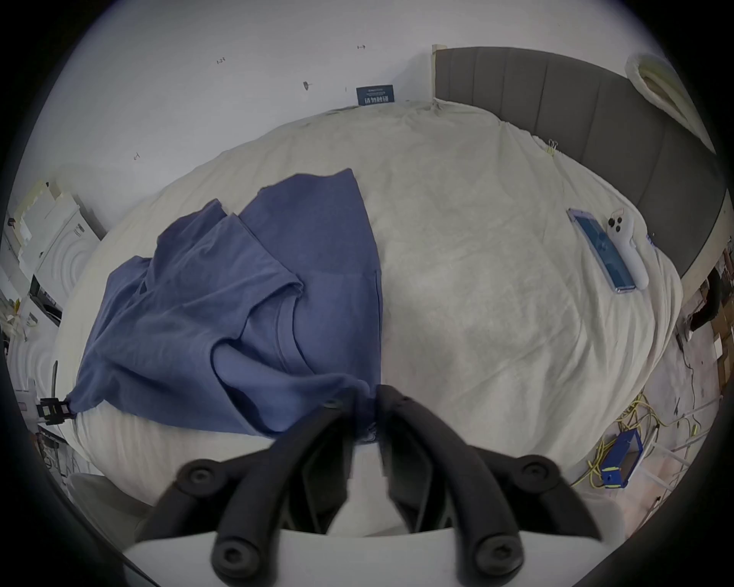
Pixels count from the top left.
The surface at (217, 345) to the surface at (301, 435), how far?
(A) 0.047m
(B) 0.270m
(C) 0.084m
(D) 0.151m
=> (D)
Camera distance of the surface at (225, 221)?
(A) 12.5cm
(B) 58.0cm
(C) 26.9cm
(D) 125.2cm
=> (C)
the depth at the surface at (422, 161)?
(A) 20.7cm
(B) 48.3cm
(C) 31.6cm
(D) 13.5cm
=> (C)
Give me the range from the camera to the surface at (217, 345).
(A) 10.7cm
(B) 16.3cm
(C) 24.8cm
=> (B)
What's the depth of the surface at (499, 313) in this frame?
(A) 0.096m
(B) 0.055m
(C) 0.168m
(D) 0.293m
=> (C)
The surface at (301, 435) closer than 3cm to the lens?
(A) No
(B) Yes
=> (A)
